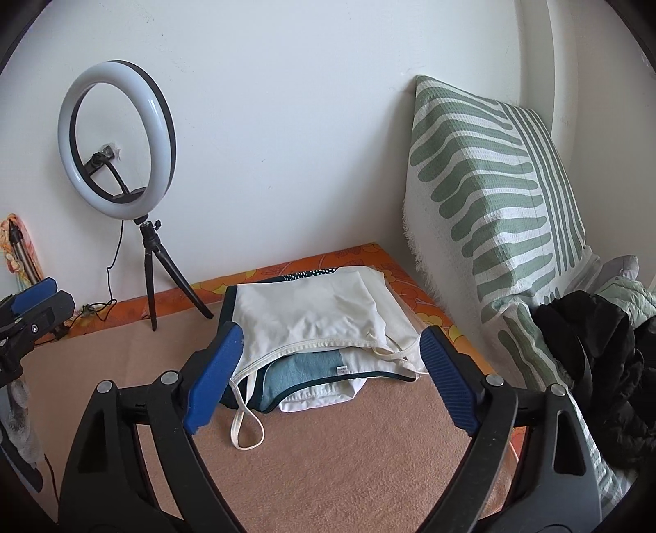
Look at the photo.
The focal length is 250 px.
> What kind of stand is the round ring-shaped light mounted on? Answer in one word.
tripod
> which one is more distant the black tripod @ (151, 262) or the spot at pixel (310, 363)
The farther one is the black tripod @ (151, 262).
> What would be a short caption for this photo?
Robot gripper over folded clothes
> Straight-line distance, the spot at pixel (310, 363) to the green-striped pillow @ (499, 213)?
Estimated: 393 mm.
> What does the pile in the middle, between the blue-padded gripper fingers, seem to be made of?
soft fabric
